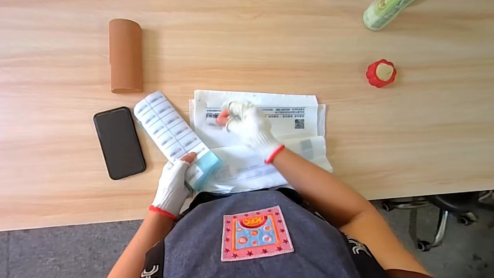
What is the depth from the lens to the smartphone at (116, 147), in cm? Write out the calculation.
Edges: (110, 109), (129, 176)
Physical span parallel to the image plane ≈ 15.2 cm
Span in the image = √((129 - 110)² + (176 - 109)²) = 70 px
Focal length ≈ 220 px
Distance from the camera = focal length × physical span / span in the image = 220 × 15.2 / 70 = 47.8 cm
